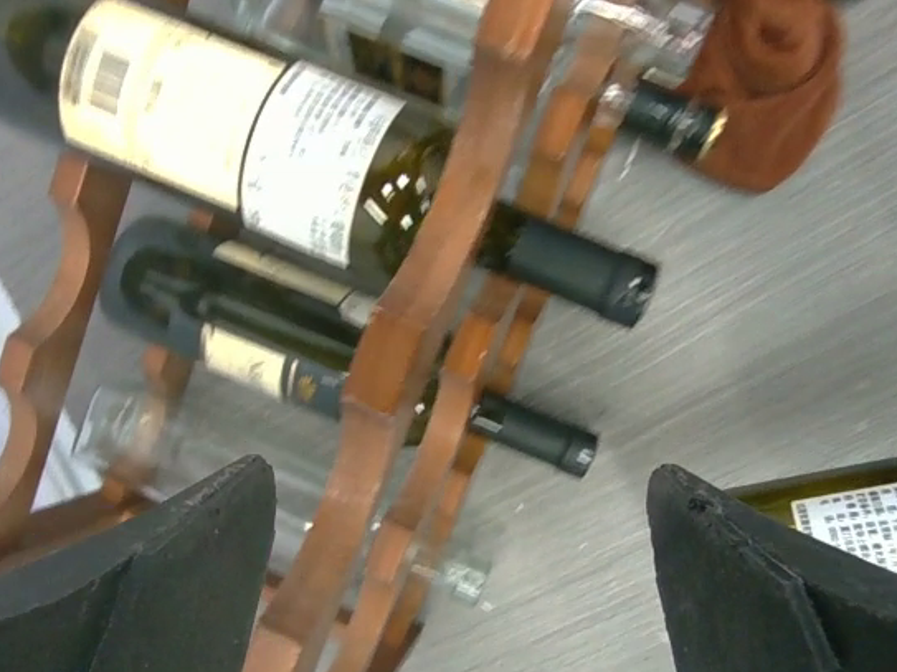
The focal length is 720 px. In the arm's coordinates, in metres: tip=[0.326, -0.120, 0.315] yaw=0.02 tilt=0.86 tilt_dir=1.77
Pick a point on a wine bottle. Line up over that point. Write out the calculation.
Wine bottle: at (245, 127)
Going straight down, the gripper lands at: (565, 396)
Offset right in the image ≈ -0.103 m
Offset up in the image ≈ 0.109 m
Image right, in the arm's axes = (cos(yaw), sin(yaw)) = (cos(0.02), sin(0.02)) = (1.000, 0.020)
Image up, in the arm's axes = (-sin(yaw), cos(yaw)) = (-0.020, 1.000)
Move = offset right * image right + offset up * image up = -0.103 * (1.000, 0.020) + 0.109 * (-0.020, 1.000) = (-0.105, 0.107) m
Target = tip + move = (0.326, -0.120) + (-0.105, 0.107) = (0.221, -0.013) m
Length of the move = sqrt((-0.105)^2 + 0.107^2) = 0.150 m
Lined up to begin with (within 0.02 m)? 0.150 >= 0.02, so no
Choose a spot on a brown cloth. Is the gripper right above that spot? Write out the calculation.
Brown cloth: at (765, 75)
Going straight down, the gripper lands at: (565, 396)
Offset right in the image ≈ 0.107 m
Offset up in the image ≈ 0.171 m
Image right, in the arm's axes = (cos(yaw), sin(yaw)) = (cos(0.02), sin(0.02)) = (1.000, 0.020)
Image up, in the arm's axes = (-sin(yaw), cos(yaw)) = (-0.020, 1.000)
Move = offset right * image right + offset up * image up = 0.107 * (1.000, 0.020) + 0.171 * (-0.020, 1.000) = (0.104, 0.173) m
Target = tip + move = (0.326, -0.120) + (0.104, 0.173) = (0.430, 0.053) m
Length of the move = sqrt(0.104^2 + 0.173^2) = 0.202 m
Lined up (within 0.02 m)? 0.202 >= 0.02, so no
